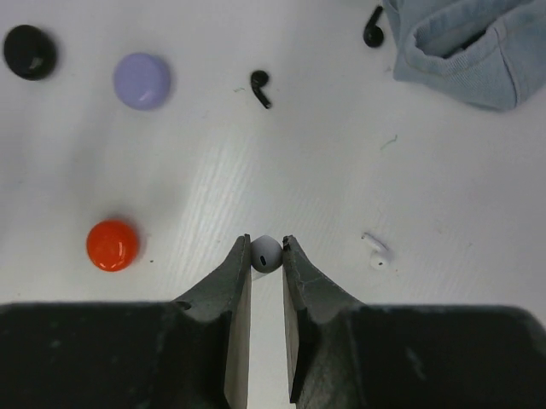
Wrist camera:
Query: what is distance of the held white earbud at pixel (266,254) to the camera
(Unit: m) Use a full sentence.
Result: From where the picture was taken, the held white earbud at pixel (266,254) is about 0.139 metres away.
Query: Could you estimate how far the spot at (426,295) is from the camera (m)? Use a full sentence.
Result: The range from the camera to the spot at (426,295) is 0.277 metres.
Query: Which is closer: the spot at (485,63), the spot at (457,121)? Use a full sentence.
Result: When the spot at (485,63) and the spot at (457,121) are compared by distance to the camera, the closer is the spot at (485,63).
Query: How much distance separates the camera from the spot at (421,124) (m)? Use a full sentence.
Result: In camera coordinates, the spot at (421,124) has a depth of 0.267 metres.
